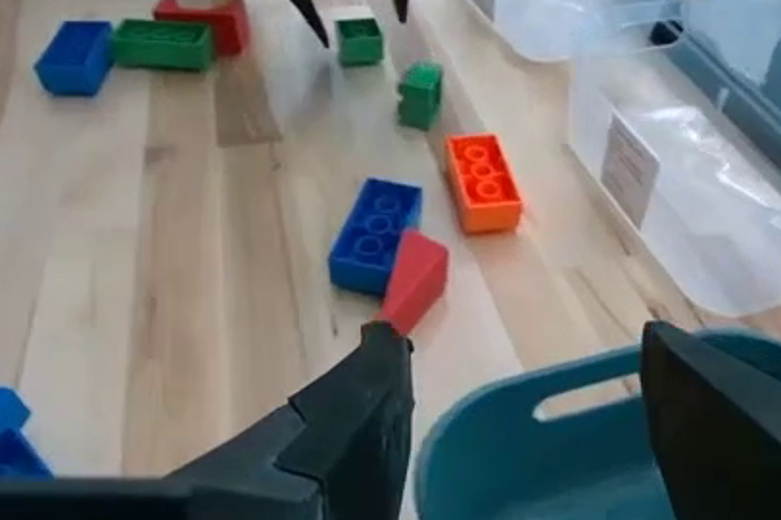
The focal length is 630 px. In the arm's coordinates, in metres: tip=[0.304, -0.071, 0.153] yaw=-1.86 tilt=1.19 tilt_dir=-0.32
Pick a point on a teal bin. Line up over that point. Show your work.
Teal bin: pixel (540, 492)
Where the gripper would land: below the image
Offset right in the image ≈ 0.028 m
Offset up in the image ≈ 0.047 m
Image right, in the arm's axes = (cos(yaw), sin(yaw)) = (cos(-1.86), sin(-1.86)) = (-0.285, -0.958)
Image up, in the arm's axes = (-sin(yaw), cos(yaw)) = (0.958, -0.285)
Move = offset right * image right + offset up * image up = 0.028 * (-0.285, -0.958) + 0.047 * (0.958, -0.285) = (0.037, -0.040) m
Goal = tip + move = (0.304, -0.071) + (0.037, -0.040) = (0.341, -0.111) m
Distance to move = sqrt(0.037^2 + (-0.040)^2) = 0.054 m
Lined up before the move (within 0.02 m)? 0.054 >= 0.02, so no
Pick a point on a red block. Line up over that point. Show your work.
Red block: pixel (421, 269)
Where the gripper would land: below the image
Offset right in the image ≈ -0.023 m
Offset up in the image ≈ 0.144 m
Image right, in the arm's axes = (cos(yaw), sin(yaw)) = (cos(-1.86), sin(-1.86)) = (-0.285, -0.958)
Image up, in the arm's axes = (-sin(yaw), cos(yaw)) = (0.958, -0.285)
Move = offset right * image right + offset up * image up = -0.023 * (-0.285, -0.958) + 0.144 * (0.958, -0.285) = (0.145, -0.019) m
Goal = tip + move = (0.304, -0.071) + (0.145, -0.019) = (0.449, -0.090) m
Distance to move = sqrt(0.145^2 + (-0.019)^2) = 0.146 m
Lined up before the move (within 0.02 m)? 0.146 >= 0.02, so no
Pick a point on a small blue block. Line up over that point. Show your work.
Small blue block: pixel (386, 212)
Where the gripper would land: below the image
Offset right in the image ≈ -0.044 m
Offset up in the image ≈ 0.190 m
Image right, in the arm's axes = (cos(yaw), sin(yaw)) = (cos(-1.86), sin(-1.86)) = (-0.285, -0.958)
Image up, in the arm's axes = (-sin(yaw), cos(yaw)) = (0.958, -0.285)
Move = offset right * image right + offset up * image up = -0.044 * (-0.285, -0.958) + 0.190 * (0.958, -0.285) = (0.195, -0.012) m
Goal = tip + move = (0.304, -0.071) + (0.195, -0.012) = (0.499, -0.083) m
Distance to move = sqrt(0.195^2 + (-0.012)^2) = 0.195 m
Lined up before the move (within 0.02 m)? 0.195 >= 0.02, so no
